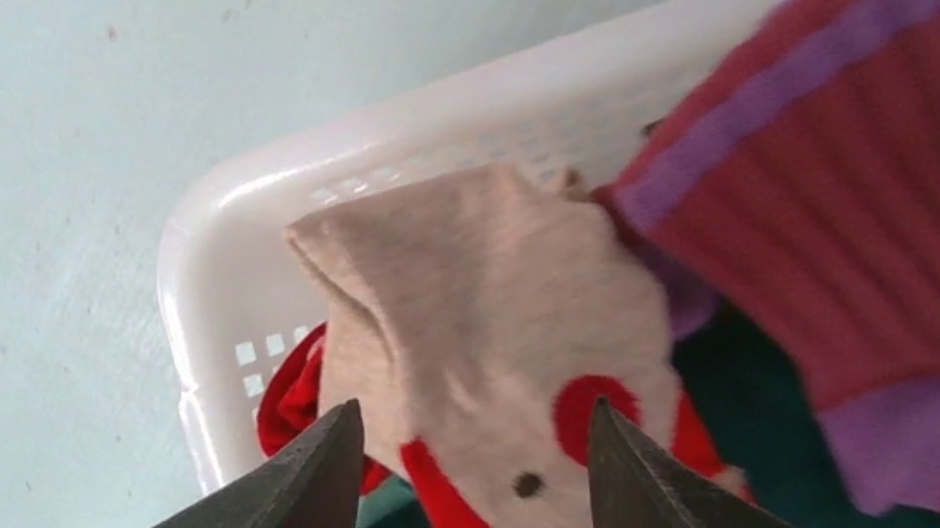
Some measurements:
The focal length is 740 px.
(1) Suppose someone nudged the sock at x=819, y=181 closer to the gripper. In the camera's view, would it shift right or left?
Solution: left
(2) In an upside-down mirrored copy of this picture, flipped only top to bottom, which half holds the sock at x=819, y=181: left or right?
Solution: right
